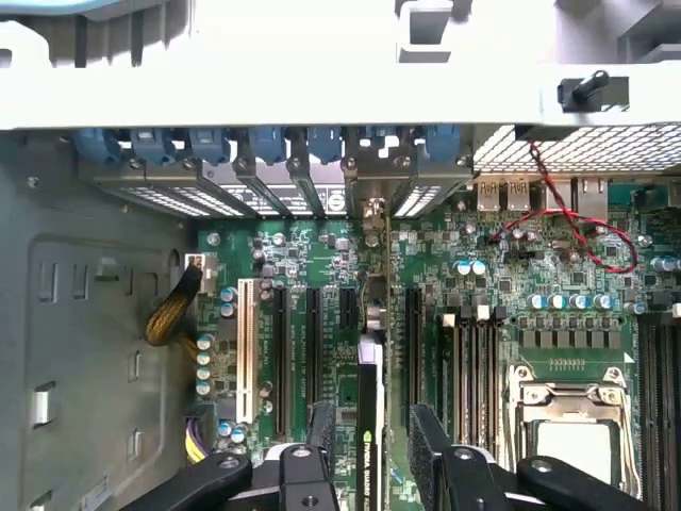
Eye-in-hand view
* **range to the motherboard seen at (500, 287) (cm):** 26.1
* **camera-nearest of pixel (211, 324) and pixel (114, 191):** pixel (114, 191)
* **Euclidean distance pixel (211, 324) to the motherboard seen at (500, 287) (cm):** 18.4
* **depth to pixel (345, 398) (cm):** 26.2
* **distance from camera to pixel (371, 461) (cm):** 18.9
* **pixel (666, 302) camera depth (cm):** 25.5
